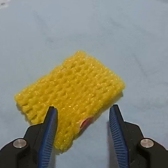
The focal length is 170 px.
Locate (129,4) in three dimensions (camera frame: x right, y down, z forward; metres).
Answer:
(0.064, -0.107, 0.215)

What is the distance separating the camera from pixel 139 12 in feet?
0.68

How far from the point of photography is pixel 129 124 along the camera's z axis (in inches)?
3.90

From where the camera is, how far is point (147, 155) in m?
0.07

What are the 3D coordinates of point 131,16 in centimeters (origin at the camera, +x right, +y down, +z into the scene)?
(6.1, -8.4, 20.3)

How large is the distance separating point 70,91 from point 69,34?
77 millimetres

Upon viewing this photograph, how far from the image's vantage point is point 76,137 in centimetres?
13.0

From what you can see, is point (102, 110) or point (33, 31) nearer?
point (102, 110)

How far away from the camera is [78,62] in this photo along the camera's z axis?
15.2 cm

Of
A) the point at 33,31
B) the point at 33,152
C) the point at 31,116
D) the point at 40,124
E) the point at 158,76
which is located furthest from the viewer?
the point at 33,31

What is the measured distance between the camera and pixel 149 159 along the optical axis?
70mm

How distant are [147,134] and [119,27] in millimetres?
124

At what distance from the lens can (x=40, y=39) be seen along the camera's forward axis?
183 mm

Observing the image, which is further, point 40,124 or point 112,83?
point 112,83

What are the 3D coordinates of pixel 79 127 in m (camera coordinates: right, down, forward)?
(-0.003, 0.032, 0.127)

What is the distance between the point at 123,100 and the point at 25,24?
14.3 centimetres

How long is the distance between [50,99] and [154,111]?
0.286 ft

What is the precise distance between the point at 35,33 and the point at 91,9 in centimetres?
7.8

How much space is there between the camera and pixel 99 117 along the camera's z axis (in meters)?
0.14

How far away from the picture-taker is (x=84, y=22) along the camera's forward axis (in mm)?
197

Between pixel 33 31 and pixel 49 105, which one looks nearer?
pixel 49 105

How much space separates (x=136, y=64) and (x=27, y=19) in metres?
0.14

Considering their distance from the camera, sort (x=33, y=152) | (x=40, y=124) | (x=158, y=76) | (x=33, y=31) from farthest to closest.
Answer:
(x=33, y=31) → (x=158, y=76) → (x=40, y=124) → (x=33, y=152)
